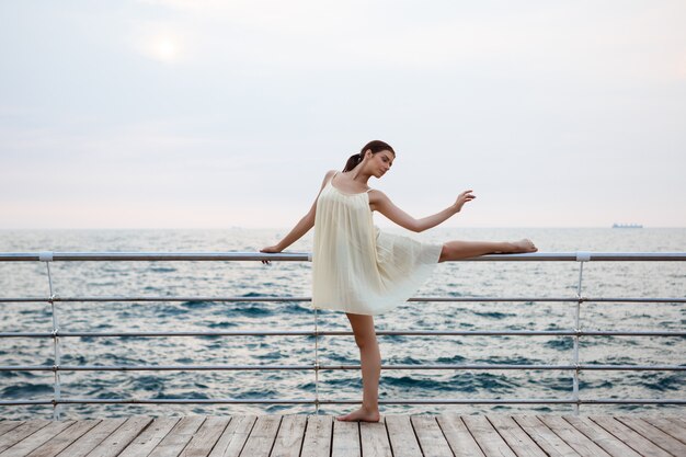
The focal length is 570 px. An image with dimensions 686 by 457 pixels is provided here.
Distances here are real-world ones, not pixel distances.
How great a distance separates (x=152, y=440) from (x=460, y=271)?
139ft

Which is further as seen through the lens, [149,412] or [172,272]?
[172,272]

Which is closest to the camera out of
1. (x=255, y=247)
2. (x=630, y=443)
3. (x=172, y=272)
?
(x=630, y=443)

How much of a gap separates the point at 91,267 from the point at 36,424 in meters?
48.5

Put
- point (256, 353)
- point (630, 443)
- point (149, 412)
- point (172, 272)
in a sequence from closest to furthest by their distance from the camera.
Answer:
point (630, 443) < point (149, 412) < point (256, 353) < point (172, 272)

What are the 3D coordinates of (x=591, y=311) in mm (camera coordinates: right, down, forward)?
(9070, 3043, 21000)

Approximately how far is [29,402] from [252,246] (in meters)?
55.3

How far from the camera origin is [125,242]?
7100 centimetres

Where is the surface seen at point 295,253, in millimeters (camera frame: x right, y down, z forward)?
(-305, 161, 3680)

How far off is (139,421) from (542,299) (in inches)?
99.4

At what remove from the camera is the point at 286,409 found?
30.4 ft

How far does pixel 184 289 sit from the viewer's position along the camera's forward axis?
27344mm

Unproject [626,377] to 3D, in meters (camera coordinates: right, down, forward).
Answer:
(6.10, 3.21, 12.38)

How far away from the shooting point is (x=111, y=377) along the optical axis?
11.9 metres

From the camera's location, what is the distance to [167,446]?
3.13m

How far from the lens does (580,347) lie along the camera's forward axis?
14.5 meters

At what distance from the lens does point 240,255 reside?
11.8ft

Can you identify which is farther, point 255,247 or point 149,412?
point 255,247

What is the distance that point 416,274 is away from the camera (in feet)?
11.5

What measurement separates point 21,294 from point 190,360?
17668 mm

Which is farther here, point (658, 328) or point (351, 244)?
point (658, 328)

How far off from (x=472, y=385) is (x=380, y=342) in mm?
3730

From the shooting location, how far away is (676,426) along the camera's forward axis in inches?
138
